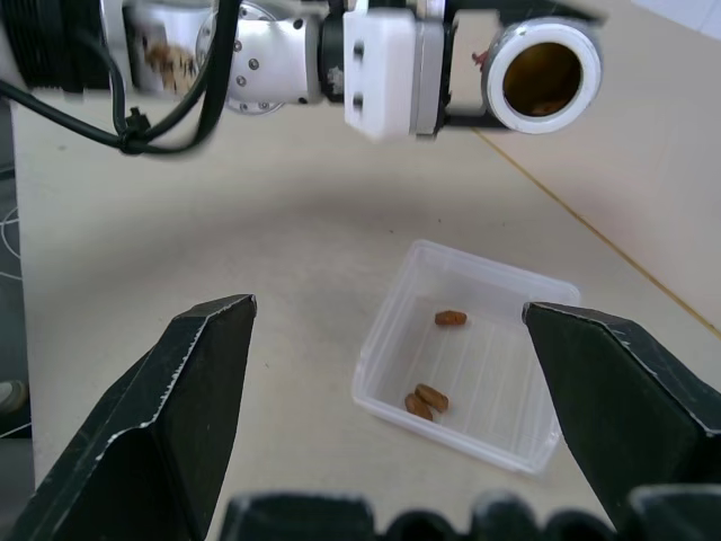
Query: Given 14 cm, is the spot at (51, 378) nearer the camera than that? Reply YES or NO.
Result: NO
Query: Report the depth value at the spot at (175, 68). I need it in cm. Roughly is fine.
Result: roughly 22 cm
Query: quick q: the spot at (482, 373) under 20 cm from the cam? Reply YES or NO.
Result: NO
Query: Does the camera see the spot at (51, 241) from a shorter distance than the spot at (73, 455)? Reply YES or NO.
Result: NO
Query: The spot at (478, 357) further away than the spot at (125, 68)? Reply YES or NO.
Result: YES
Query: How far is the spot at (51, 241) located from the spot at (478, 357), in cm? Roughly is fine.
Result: roughly 30 cm
